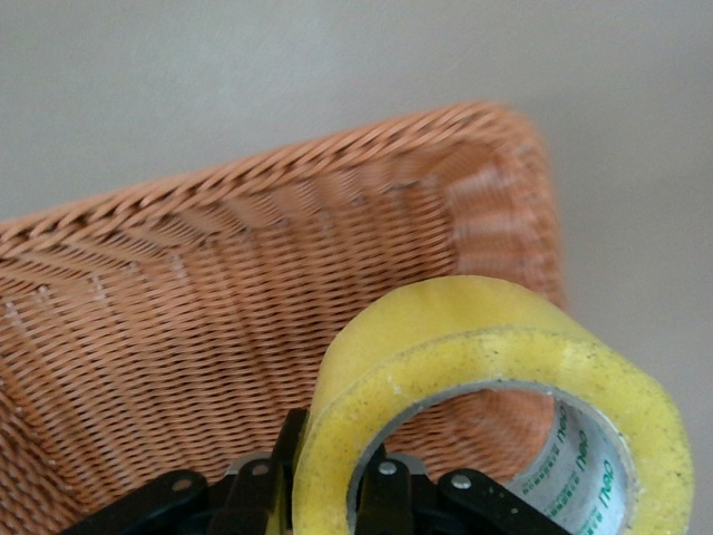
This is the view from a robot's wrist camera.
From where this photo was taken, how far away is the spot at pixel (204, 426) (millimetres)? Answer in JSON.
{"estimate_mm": 276}
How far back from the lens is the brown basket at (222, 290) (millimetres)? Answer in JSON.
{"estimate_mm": 251}
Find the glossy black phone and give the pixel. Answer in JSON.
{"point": null}
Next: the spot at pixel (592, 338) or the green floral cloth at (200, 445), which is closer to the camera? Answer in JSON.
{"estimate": null}
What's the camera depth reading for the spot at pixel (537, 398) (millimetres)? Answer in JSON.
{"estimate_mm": 243}
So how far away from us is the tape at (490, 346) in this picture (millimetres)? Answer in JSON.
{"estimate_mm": 110}
